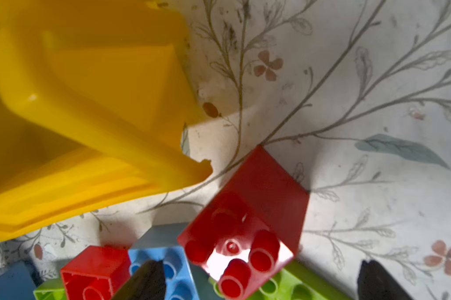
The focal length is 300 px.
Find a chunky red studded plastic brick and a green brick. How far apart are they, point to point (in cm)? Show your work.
Chunky red studded plastic brick: at (240, 240), depth ≈ 9.8 cm
Green brick: at (50, 294), depth ≈ 18.1 cm
Difference across the image ≈ 14.0 cm
Depth difference = 18.1 − 9.8 = 8.3 cm
Distance = √(difference across the image² + depth difference²) = √(14.0² + 8.3²) = 16.3 cm
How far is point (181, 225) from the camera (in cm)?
15.2
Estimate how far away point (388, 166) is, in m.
0.120
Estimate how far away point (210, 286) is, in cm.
14.7
